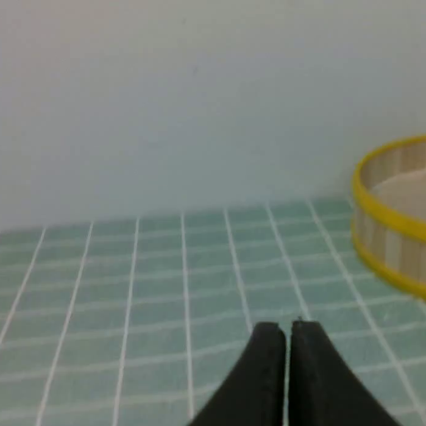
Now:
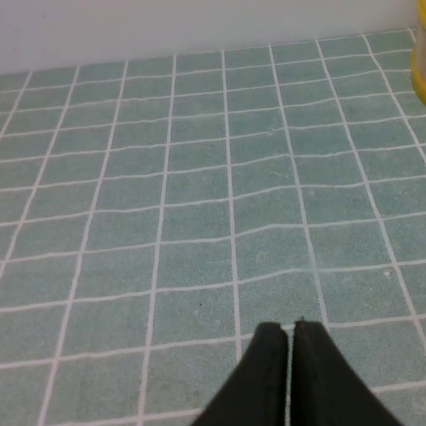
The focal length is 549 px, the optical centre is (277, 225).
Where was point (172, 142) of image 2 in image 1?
[133, 301]
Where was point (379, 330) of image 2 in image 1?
out of view
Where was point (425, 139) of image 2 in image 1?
[367, 296]
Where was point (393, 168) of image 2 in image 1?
[339, 325]
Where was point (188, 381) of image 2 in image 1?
out of view
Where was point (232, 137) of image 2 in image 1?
[191, 296]
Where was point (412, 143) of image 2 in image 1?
[356, 300]
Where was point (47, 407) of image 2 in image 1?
out of view
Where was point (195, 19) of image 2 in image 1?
[159, 186]
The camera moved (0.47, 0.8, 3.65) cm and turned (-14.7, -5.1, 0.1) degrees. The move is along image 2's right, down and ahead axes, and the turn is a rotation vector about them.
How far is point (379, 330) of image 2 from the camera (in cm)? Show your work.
In image 1: out of view, so can't triangulate
Depth by eye ≈ 28.2 cm
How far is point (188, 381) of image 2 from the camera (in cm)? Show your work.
In image 1: out of view, so can't triangulate
Depth by eye ≈ 26.6 cm
